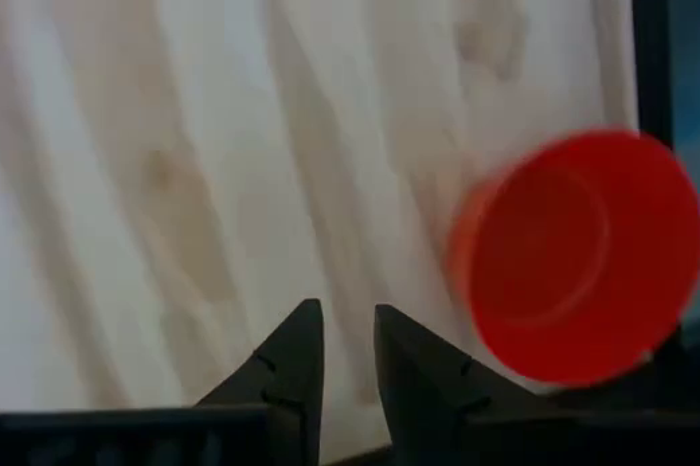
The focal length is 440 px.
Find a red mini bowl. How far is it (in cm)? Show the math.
Position in the image: (577, 234)
Opposite edges: (528, 159), (643, 357)
Span in the image = √((643 - 528)² + (357 - 159)²) = 229 px
Physical span ≈ 11.6 cm
Distance from the camera = focal length · physical span / span in the image = 440 · 11.6 / 229 = 22.3 cm
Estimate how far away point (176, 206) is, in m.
0.209
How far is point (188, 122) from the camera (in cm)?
20.2
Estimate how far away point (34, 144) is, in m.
0.193
